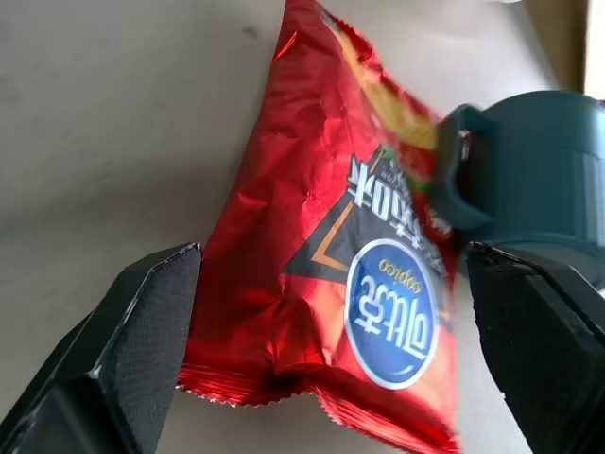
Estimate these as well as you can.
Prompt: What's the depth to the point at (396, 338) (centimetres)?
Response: about 11.9 centimeters

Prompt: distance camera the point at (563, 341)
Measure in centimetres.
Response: about 6.2 centimeters

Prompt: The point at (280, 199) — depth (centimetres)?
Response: about 10.7 centimeters

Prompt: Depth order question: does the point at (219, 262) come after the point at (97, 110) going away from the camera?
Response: no

